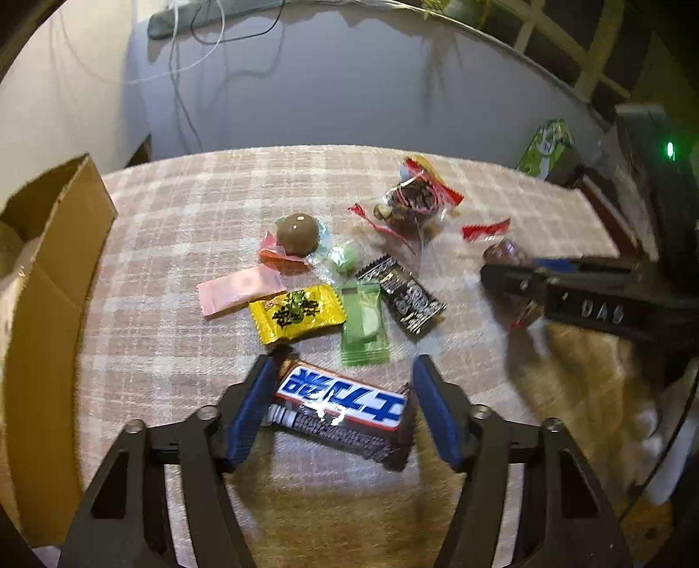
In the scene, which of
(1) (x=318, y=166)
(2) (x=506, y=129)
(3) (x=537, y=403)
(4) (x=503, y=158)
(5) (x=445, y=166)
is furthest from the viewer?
(4) (x=503, y=158)

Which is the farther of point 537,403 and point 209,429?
point 537,403

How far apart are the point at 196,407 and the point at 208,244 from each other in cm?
9.5

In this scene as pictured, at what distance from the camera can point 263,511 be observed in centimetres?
8.2

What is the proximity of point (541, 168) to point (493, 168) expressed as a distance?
595 millimetres

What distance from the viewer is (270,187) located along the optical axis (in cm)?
18.0

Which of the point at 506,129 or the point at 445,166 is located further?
the point at 506,129

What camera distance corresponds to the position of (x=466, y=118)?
0.553 metres

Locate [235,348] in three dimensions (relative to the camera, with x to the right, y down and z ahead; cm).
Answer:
(-5.3, 2.9, 12.1)

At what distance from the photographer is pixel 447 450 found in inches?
2.67

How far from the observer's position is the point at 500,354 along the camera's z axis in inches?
5.42

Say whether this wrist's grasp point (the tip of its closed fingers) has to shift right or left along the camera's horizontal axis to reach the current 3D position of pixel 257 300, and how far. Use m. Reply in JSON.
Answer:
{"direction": "left", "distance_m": 0.045}

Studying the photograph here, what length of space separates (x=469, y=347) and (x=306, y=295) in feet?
0.310

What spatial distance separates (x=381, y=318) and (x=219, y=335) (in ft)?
0.268

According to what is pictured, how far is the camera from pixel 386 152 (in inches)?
8.90

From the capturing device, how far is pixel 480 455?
5.6 cm

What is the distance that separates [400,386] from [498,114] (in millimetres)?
777

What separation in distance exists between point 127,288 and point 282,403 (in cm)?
11.9

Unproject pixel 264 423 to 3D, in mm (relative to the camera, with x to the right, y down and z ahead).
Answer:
(-34, 58, 103)

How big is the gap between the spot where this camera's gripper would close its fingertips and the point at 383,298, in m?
0.039

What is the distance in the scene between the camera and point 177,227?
0.152m

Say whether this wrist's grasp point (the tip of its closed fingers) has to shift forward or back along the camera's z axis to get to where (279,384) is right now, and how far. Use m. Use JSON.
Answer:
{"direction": "back", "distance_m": 0.022}

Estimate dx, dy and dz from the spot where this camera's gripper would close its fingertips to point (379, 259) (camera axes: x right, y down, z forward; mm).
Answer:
(21, -53, 28)

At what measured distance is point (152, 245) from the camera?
14.2cm

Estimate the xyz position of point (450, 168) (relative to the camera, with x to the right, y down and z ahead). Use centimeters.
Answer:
(10.4, -11.8, 23.0)

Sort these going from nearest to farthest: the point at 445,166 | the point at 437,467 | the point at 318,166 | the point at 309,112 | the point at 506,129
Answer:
the point at 437,467 → the point at 318,166 → the point at 445,166 → the point at 309,112 → the point at 506,129

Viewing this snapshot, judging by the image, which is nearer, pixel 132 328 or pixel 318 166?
pixel 132 328
